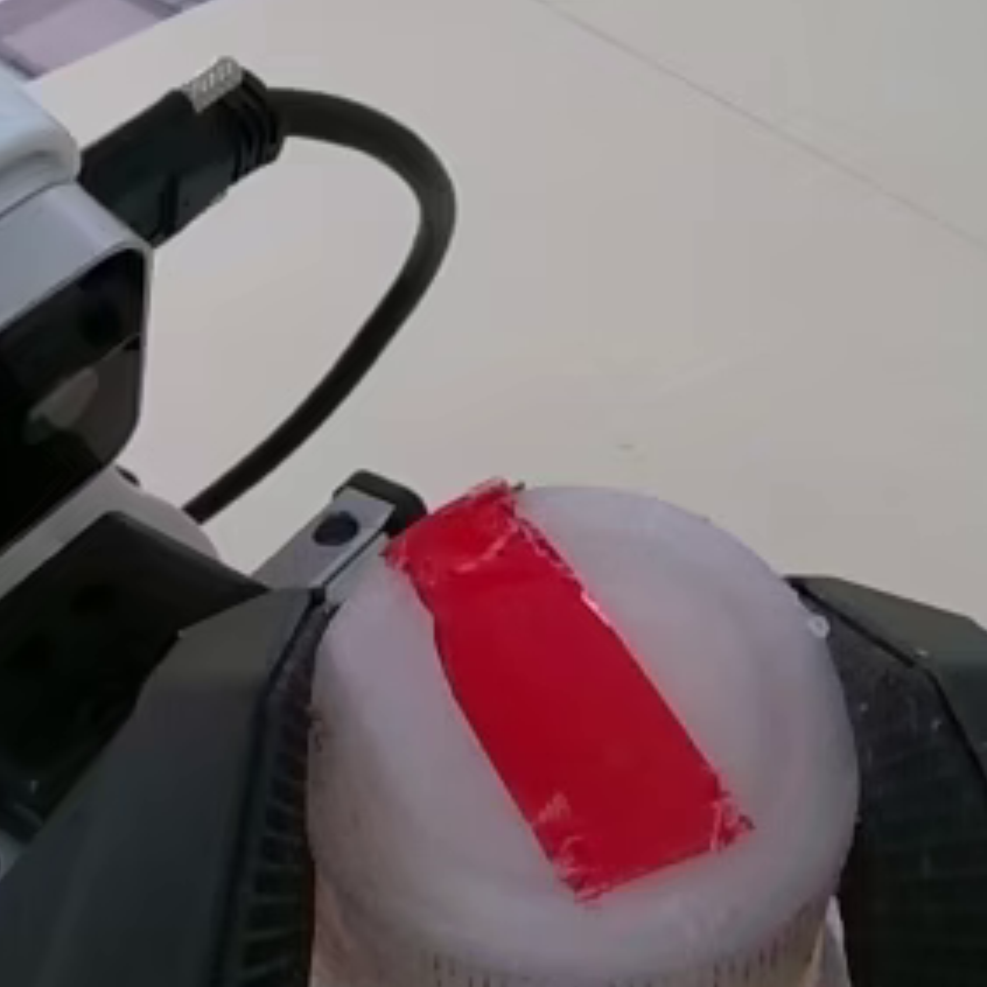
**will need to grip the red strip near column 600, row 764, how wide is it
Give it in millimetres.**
11 mm or so.

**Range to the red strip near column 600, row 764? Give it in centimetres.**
8.2 cm or so.

